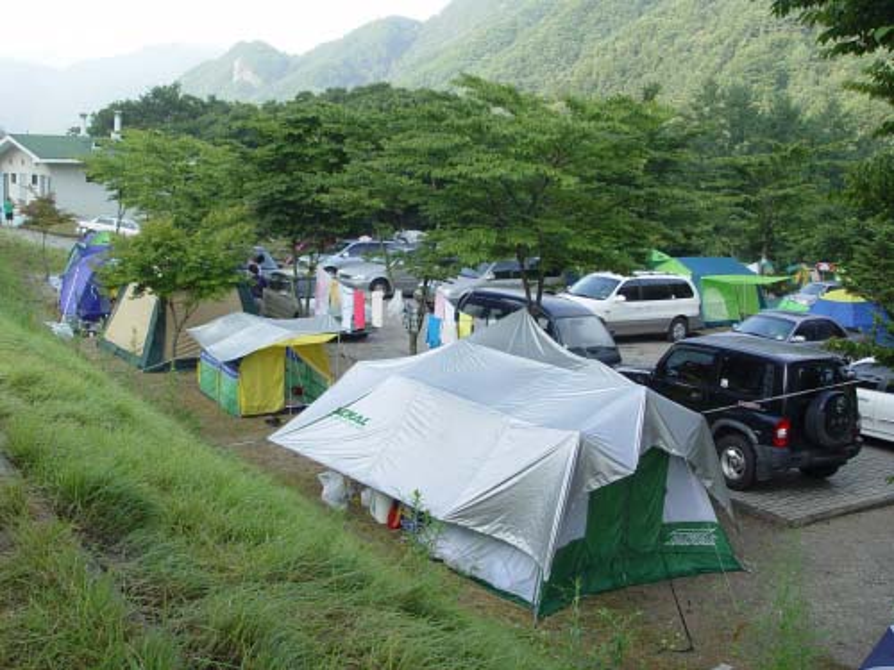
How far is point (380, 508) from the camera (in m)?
9.281
